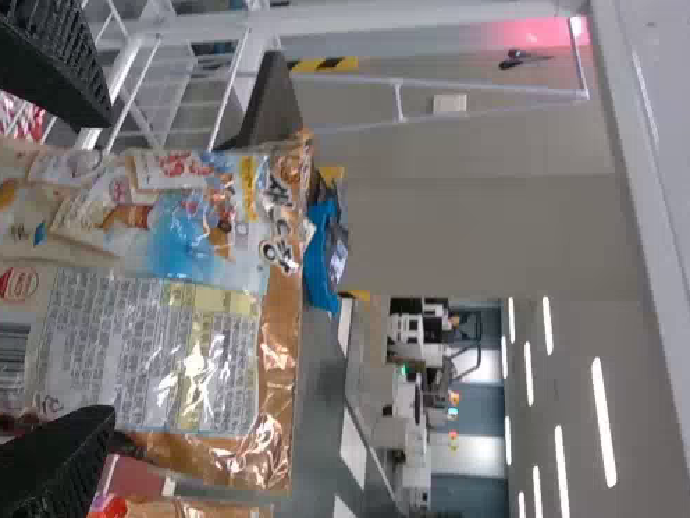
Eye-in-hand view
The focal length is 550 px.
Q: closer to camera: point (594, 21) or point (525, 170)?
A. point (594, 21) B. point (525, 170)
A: A.
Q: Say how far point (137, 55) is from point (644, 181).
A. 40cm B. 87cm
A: A.
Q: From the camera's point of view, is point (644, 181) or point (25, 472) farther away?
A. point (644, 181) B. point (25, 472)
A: A.
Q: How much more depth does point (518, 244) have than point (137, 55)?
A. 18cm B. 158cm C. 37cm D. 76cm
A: B.
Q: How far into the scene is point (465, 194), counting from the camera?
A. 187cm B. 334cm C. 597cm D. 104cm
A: A.
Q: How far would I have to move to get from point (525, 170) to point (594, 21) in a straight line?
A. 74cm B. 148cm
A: B.
